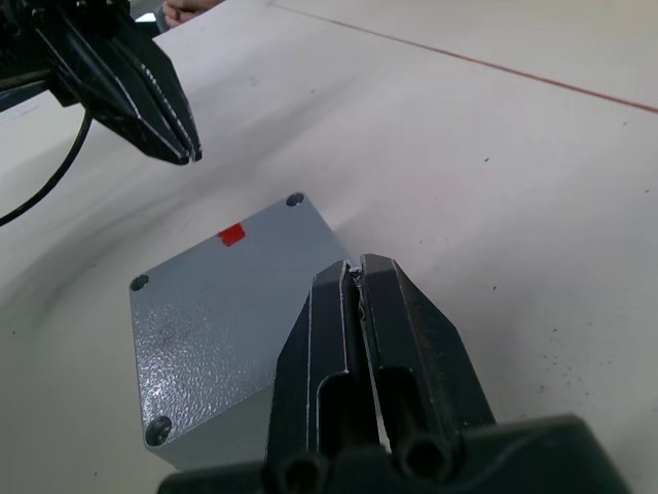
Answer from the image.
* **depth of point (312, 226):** 5 inches
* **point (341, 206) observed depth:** 9 inches
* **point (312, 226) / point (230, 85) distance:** 10 inches
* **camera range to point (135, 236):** 9 inches
